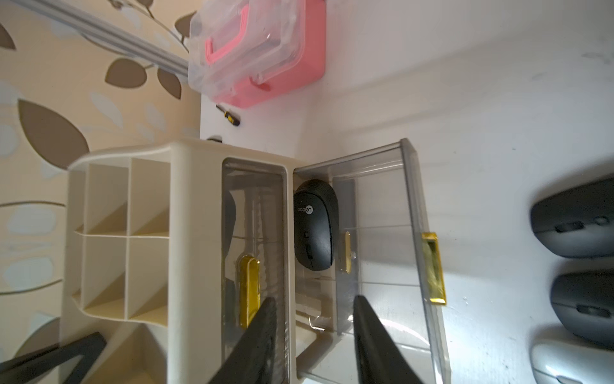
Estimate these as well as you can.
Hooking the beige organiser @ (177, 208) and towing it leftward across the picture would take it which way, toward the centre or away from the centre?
Away from the centre.
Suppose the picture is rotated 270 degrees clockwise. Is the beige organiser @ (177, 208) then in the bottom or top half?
Bottom.
